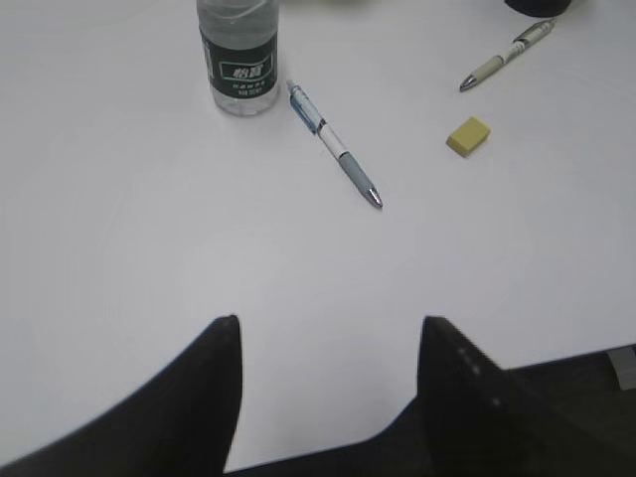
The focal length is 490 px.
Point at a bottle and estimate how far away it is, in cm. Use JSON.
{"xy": [239, 29], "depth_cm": 33.7}
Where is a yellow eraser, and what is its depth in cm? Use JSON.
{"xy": [473, 131], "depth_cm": 42.1}
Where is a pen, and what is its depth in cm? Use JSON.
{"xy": [303, 106], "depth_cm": 42.5}
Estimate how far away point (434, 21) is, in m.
0.498
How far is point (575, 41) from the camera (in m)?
0.497
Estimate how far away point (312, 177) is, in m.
0.400
